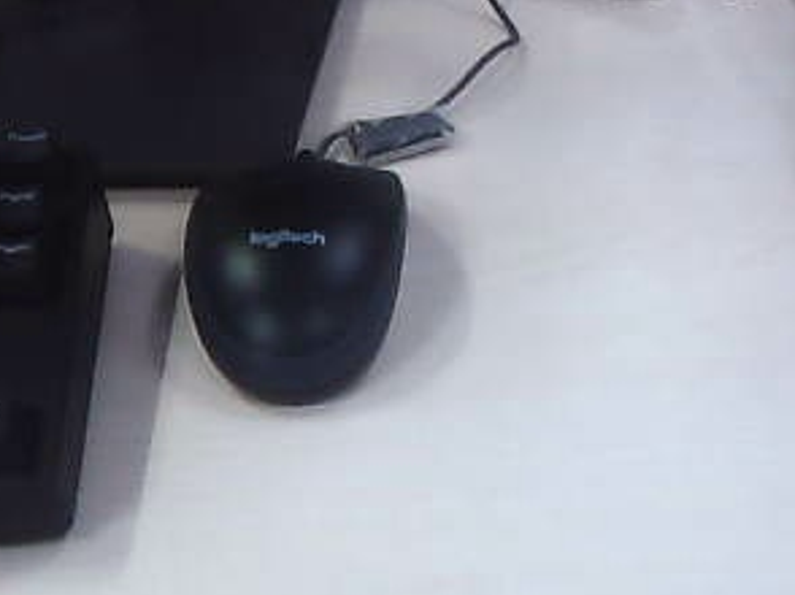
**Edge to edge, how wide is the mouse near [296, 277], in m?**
0.058 m

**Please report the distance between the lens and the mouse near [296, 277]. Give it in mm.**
313 mm

